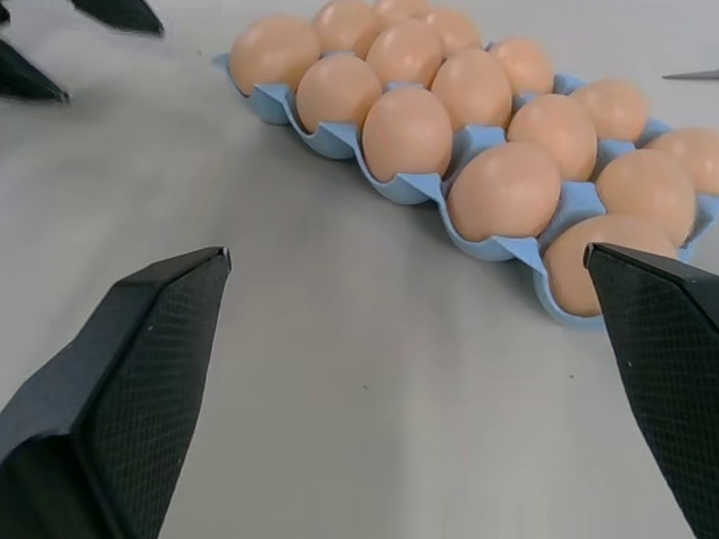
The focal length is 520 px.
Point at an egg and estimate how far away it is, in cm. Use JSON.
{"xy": [552, 121], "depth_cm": 23.5}
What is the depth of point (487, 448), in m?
0.171
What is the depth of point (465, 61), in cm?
25.6
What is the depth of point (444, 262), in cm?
23.4
